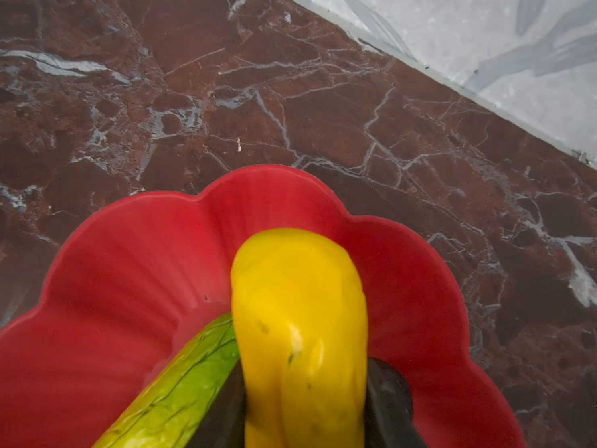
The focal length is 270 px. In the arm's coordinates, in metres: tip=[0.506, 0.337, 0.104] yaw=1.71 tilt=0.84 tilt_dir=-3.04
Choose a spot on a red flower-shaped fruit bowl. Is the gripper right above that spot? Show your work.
Red flower-shaped fruit bowl: at (114, 284)
Where the gripper would land: (298, 369)
Gap right in the image ≈ -0.101 m
Gap up in the image ≈ 0.034 m
Image right, in the arm's axes = (cos(yaw), sin(yaw)) = (cos(1.71), sin(1.71)) = (-0.139, 0.990)
Image up, in the arm's axes = (-sin(yaw), cos(yaw)) = (-0.990, -0.139)
Move = gap right × image right + gap up × image up = -0.101 × (-0.139, 0.990) + 0.034 × (-0.990, -0.139) = (-0.020, -0.105) m
Goal = tip + move = (0.506, 0.337) + (-0.020, -0.105) = (0.486, 0.232) m
Distance to move = √((-0.020)² + (-0.105)²) = 0.107 m
Lined up (within 0.02 m)? 0.107 ≥ 0.02, so no
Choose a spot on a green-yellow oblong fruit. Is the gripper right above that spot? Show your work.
Green-yellow oblong fruit: at (177, 398)
Where the gripper would land: (298, 369)
Gap right in the image ≈ -0.055 m
Gap up in the image ≈ -0.016 m
Image right, in the arm's axes = (cos(yaw), sin(yaw)) = (cos(1.71), sin(1.71)) = (-0.139, 0.990)
Image up, in the arm's axes = (-sin(yaw), cos(yaw)) = (-0.990, -0.139)
Move = gap right × image right + gap up × image up = -0.055 × (-0.139, 0.990) + (-0.016) × (-0.990, -0.139) = (0.023, -0.052) m
Goal = tip + move = (0.506, 0.337) + (0.023, -0.052) = (0.529, 0.285) m
Distance to move = √(0.023² + (-0.052)²) = 0.057 m
Lined up (within 0.02 m)? 0.057 ≥ 0.02, so no
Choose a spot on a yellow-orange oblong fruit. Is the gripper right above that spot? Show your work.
Yellow-orange oblong fruit: at (298, 305)
Where the gripper would land: (298, 369)
Gap right in the image ≈ -0.002 m
Gap up in the image ≈ 0.017 m
Image right, in the arm's axes = (cos(yaw), sin(yaw)) = (cos(1.71), sin(1.71)) = (-0.139, 0.990)
Image up, in the arm's axes = (-sin(yaw), cos(yaw)) = (-0.990, -0.139)
Move = gap right × image right + gap up × image up = -0.002 × (-0.139, 0.990) + 0.017 × (-0.990, -0.139) = (-0.017, -0.004) m
Goal = tip + move = (0.506, 0.337) + (-0.017, -0.004) = (0.489, 0.333) m
Distance to move = √((-0.017)² + (-0.004)²) = 0.017 m
Lined up (within 0.02 m)? 0.017 < 0.02, so yes
